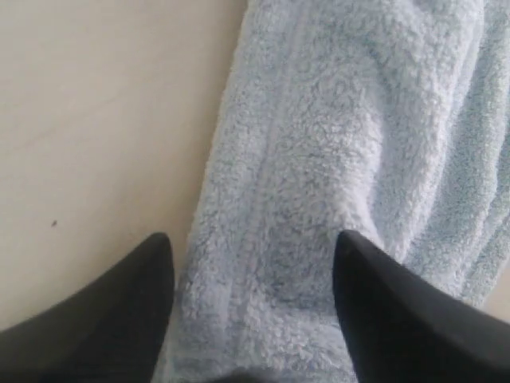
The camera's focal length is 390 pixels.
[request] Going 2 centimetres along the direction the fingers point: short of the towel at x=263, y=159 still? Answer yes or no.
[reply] yes
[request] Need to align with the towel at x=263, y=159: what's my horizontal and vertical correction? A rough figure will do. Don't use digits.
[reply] right zero centimetres / up three centimetres
